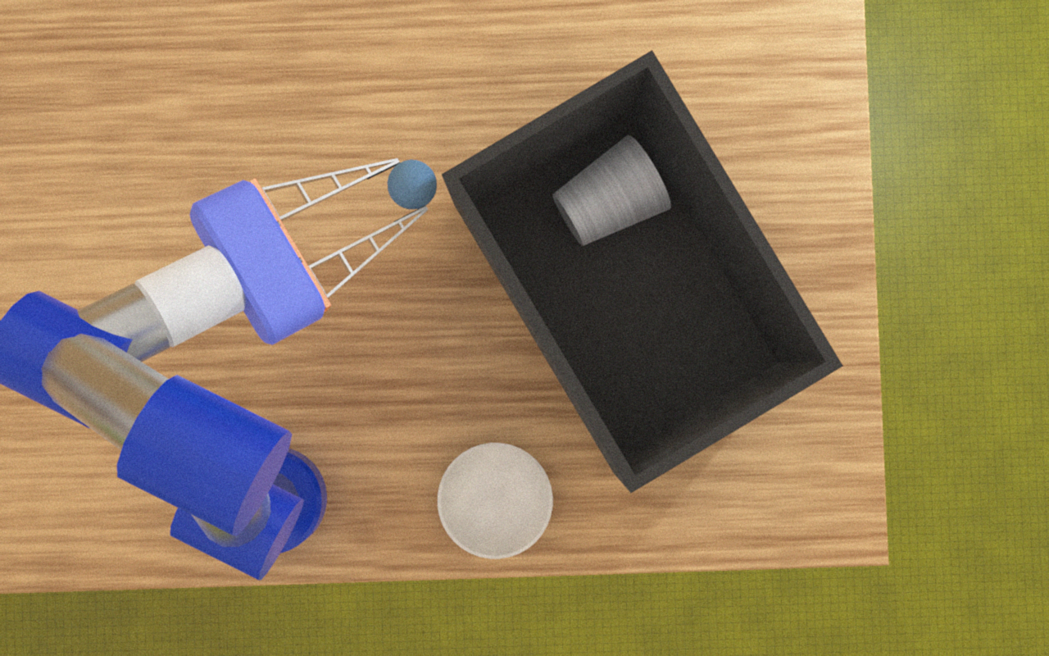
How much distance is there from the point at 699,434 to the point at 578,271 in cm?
22.9

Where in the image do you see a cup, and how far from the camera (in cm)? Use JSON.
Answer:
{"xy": [612, 193], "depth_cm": 98.2}

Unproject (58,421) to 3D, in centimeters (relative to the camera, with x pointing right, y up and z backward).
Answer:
(-44.8, -8.9, -104.9)

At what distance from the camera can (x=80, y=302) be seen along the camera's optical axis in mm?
1054

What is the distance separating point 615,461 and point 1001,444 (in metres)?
1.150

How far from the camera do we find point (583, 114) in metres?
0.929

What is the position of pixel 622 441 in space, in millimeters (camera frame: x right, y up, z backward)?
(94, -109, -1046)

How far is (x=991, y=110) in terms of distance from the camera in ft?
5.922

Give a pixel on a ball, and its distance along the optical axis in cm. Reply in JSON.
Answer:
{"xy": [411, 184], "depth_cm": 92.4}

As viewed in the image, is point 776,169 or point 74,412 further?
point 776,169

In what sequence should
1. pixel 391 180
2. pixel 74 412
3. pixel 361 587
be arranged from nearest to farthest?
pixel 74 412, pixel 391 180, pixel 361 587

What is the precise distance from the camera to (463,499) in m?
1.042

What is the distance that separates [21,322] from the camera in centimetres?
78.5

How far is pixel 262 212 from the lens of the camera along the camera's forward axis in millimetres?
870

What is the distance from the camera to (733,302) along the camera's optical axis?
1.051 m

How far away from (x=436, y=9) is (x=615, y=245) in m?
0.289

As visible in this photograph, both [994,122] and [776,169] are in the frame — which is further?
[994,122]

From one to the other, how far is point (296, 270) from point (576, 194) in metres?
0.268

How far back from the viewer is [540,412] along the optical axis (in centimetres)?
105.0
